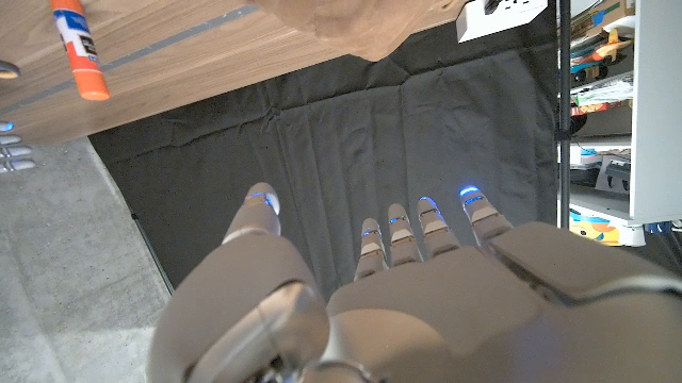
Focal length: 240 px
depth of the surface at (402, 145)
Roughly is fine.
70 cm
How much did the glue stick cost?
Can't tell from the photo.
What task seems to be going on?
Unclear; the robot's hand is open and empty near a table.
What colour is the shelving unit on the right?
White.
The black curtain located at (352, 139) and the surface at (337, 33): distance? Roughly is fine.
50 cm
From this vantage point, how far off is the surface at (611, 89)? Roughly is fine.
123 cm
